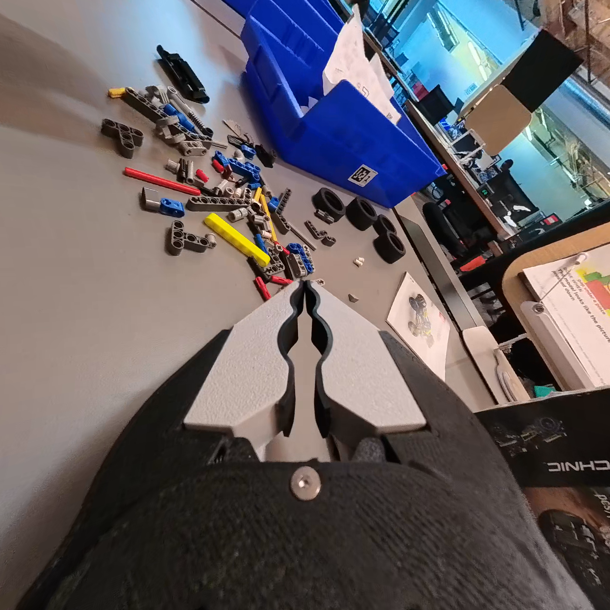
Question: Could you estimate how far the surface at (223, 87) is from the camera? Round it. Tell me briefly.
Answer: About 31 cm from the camera.

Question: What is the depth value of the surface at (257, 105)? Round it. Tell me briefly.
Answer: Depth: 34 cm.

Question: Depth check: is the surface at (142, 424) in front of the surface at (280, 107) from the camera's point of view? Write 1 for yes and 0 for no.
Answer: 1

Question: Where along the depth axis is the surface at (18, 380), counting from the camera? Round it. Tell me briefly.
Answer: 10 cm from the camera.

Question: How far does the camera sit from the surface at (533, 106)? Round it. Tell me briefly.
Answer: Around 138 cm.

